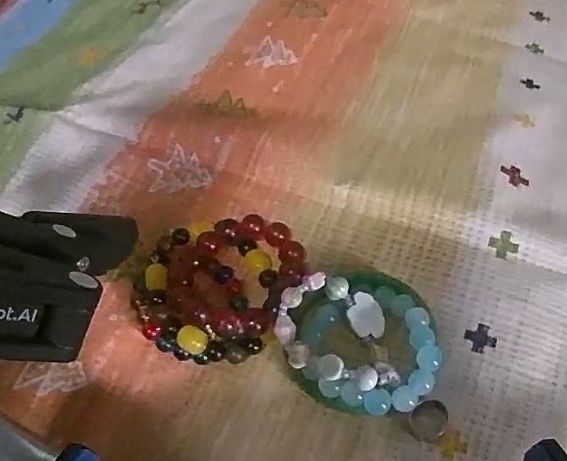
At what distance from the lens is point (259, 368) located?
241mm

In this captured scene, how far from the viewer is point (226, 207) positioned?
298 millimetres

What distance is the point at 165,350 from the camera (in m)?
0.24

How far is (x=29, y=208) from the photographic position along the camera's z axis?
29.9 cm

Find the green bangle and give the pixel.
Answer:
[364, 346]

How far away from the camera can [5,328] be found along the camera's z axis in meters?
0.10

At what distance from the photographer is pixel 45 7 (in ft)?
1.54

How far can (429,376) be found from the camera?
0.22 metres

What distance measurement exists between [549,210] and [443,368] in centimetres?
12.2

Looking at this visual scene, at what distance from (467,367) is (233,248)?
0.13 m

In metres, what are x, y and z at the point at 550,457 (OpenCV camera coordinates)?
(0.055, 0.046, 0.092)

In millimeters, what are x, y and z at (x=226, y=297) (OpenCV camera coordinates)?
(-29, 33, 263)

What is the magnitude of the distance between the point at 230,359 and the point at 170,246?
7.1 cm

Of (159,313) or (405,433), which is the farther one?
(159,313)

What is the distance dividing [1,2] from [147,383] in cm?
49.9

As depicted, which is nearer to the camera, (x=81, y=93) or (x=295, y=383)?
(x=295, y=383)

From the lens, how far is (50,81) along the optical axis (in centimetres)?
38.1

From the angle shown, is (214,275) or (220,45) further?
(220,45)

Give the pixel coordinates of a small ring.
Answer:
(431, 421)
